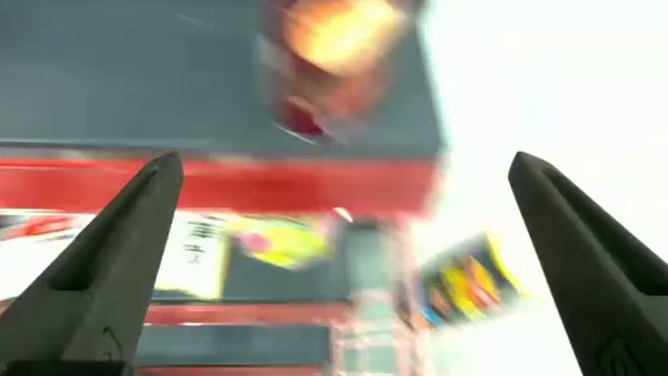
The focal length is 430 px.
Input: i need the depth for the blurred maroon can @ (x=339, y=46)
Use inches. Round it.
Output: 7 in
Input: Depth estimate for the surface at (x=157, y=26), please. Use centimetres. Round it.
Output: 29 cm
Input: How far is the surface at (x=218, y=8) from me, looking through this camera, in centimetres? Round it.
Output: 30 cm
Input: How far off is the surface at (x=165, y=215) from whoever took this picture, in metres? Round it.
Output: 0.11 m
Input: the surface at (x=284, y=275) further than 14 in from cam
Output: yes
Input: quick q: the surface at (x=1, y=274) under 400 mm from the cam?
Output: no
